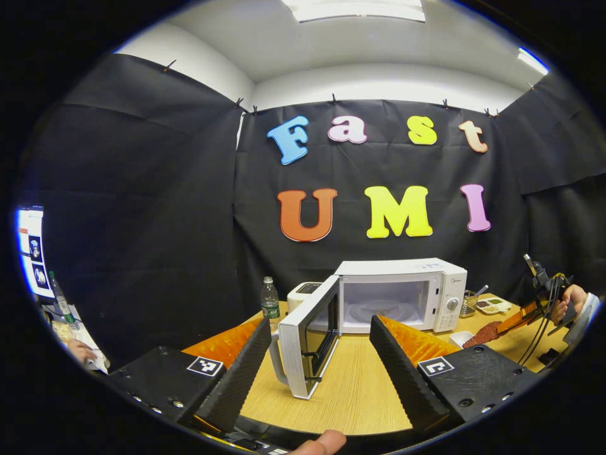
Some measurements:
By my estimate, the microwave oven at <404, 291> is 21.7in from the camera.
The camera's distance to the spot at pixel <445, 141> comes out to 33.2in.
Of the spot at pixel <426, 224> and the spot at pixel <305, 101>, the one with the larger depth is the spot at pixel <305, 101>.
The estimated depth of the spot at pixel <426, 316> from the camera is 17.3in.
Measured point to point, the spot at pixel <445, 141> and the microwave oven at <404, 291> are 38.4in apart.
